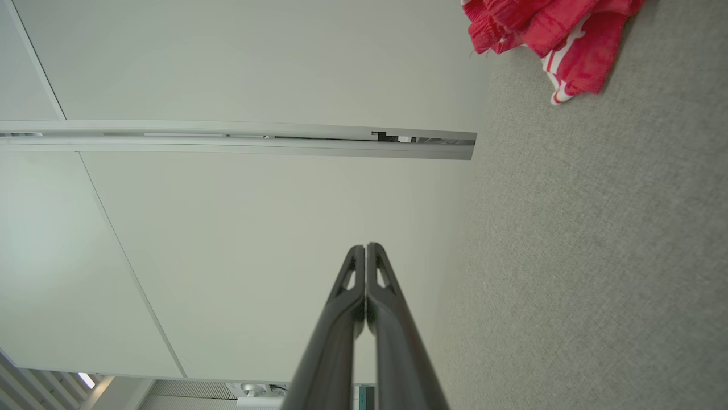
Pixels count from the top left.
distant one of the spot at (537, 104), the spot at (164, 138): The spot at (164, 138).
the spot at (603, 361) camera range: 0.154 meters.
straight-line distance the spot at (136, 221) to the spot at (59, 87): 0.369 meters.
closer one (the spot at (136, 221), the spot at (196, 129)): The spot at (196, 129).
